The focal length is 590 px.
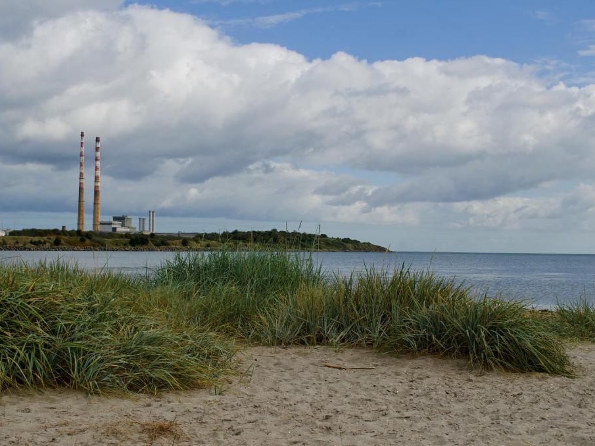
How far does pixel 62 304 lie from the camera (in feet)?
19.3

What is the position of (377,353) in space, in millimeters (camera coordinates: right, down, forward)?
(1034, 1689, 7611)

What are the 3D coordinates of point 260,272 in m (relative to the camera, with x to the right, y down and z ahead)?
(-0.66, 0.88, 10.34)

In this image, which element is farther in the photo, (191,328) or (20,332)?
(191,328)

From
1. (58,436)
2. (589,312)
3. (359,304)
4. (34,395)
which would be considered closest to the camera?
(58,436)

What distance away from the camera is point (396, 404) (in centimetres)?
553

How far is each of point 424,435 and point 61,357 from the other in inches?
132

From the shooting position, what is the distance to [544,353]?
7.07 meters

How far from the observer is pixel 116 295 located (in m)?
7.12

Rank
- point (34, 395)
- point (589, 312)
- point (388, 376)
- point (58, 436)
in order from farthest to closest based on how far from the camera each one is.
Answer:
point (589, 312) > point (388, 376) > point (34, 395) > point (58, 436)

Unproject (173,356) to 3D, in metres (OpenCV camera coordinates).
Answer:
(-1.25, 1.35, 5.94)

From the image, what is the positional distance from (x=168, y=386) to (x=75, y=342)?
96 centimetres

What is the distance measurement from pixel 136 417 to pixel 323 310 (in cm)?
391

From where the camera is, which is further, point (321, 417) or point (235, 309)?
point (235, 309)

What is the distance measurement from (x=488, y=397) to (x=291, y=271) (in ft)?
17.1

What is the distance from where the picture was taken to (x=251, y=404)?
17.7 ft

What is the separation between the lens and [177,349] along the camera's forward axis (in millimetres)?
6103

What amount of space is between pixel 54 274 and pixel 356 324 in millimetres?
4005

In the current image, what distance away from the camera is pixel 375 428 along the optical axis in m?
4.83

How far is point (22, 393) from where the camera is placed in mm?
5269

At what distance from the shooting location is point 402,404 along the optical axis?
5.51 m

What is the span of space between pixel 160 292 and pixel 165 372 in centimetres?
356

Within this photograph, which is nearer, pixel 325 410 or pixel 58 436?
pixel 58 436
